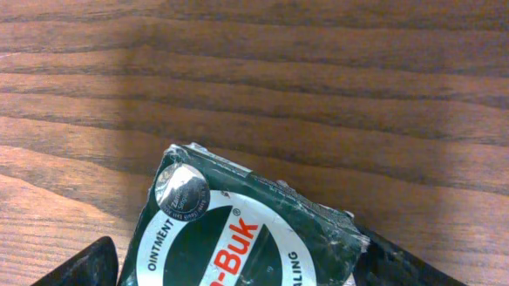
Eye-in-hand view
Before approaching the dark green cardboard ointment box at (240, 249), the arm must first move 0.4 cm to the right and 1.4 cm up.
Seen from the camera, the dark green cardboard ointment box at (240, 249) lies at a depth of 7.9 cm.
